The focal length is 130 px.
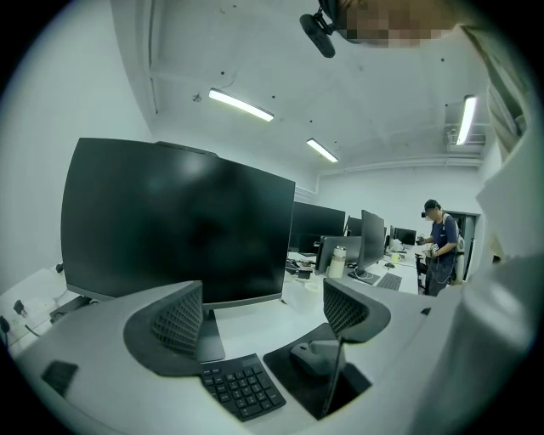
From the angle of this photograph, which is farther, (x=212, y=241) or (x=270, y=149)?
(x=270, y=149)

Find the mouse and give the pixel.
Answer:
[312, 358]

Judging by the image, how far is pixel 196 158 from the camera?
21.5cm

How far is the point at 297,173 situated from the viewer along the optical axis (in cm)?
425.2

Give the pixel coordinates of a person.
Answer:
(441, 247)

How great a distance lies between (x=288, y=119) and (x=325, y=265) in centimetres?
328.5

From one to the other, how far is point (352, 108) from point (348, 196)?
2553 millimetres

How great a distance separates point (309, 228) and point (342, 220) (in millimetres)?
362

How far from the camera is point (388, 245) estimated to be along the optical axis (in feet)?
4.79

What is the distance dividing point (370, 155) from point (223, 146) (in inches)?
167.00

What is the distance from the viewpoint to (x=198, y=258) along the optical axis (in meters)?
0.22

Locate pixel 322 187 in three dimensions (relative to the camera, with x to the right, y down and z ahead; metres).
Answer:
(1.920, -1.132, 4.548)

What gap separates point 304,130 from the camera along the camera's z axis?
2.97 metres

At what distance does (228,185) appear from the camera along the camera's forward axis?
0.817 feet

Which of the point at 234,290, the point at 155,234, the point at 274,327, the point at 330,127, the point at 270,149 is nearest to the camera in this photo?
the point at 155,234

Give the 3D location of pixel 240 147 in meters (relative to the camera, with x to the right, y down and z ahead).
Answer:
(-0.825, -1.918, 3.202)

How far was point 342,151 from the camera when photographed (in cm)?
358.1

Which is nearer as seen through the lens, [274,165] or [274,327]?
[274,327]

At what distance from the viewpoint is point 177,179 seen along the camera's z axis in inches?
7.82
